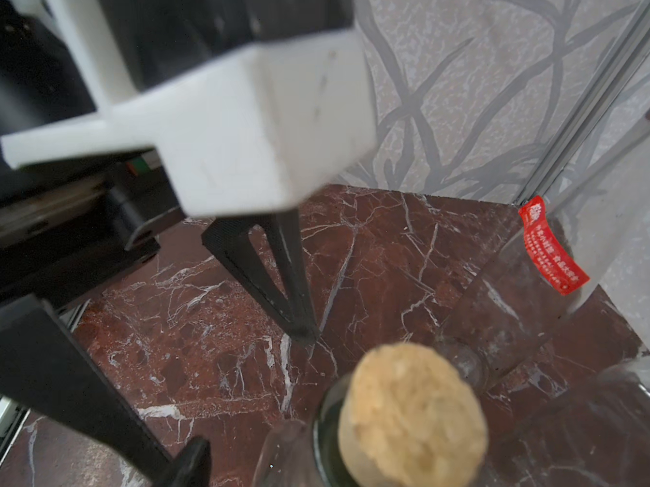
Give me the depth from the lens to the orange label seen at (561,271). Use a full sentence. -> The orange label appears at a camera distance of 230 mm.
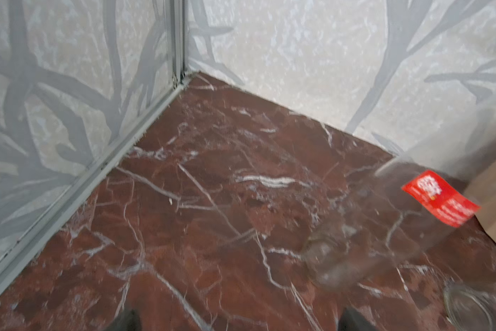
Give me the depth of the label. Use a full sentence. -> The label appears at a camera distance of 157 mm.
